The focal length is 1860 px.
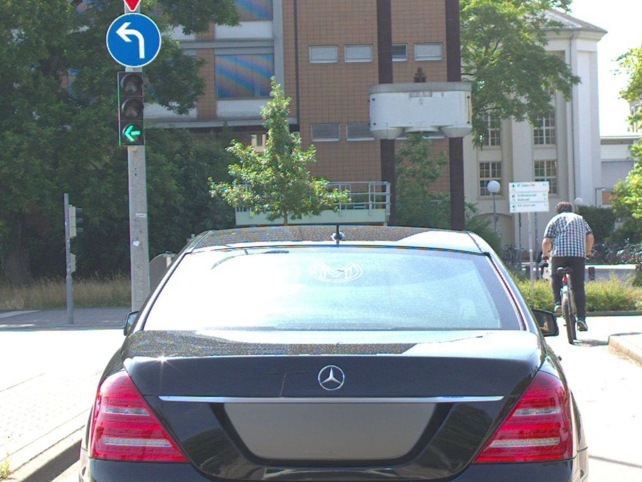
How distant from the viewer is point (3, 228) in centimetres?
7145

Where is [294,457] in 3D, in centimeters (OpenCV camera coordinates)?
(-8, 70, 602)

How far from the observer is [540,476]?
5997mm

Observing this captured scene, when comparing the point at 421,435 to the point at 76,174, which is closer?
the point at 421,435

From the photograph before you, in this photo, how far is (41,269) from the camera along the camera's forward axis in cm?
6417

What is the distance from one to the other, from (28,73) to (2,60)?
1.14 meters

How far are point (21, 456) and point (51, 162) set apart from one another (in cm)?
4697

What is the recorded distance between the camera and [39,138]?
58.1 metres

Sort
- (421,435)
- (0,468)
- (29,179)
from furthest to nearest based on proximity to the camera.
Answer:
(29,179)
(0,468)
(421,435)

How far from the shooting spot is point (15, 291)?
59.5m

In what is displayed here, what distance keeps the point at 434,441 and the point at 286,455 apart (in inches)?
19.0

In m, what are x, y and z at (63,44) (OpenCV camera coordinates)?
(-8.12, -6.15, 58.87)

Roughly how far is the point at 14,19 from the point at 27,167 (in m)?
4.65

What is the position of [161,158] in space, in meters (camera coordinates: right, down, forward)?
(-5.28, -2.70, 61.51)

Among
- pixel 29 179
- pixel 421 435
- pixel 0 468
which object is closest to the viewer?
pixel 421 435

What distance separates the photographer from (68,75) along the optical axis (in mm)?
70548

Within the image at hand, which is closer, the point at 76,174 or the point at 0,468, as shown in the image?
the point at 0,468

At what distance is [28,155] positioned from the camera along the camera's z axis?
57.9 metres

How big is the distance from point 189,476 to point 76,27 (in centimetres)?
5438

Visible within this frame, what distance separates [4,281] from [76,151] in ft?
16.5

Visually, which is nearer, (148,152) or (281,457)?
(281,457)

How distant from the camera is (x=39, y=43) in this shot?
58741mm

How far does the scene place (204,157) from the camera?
2640 inches
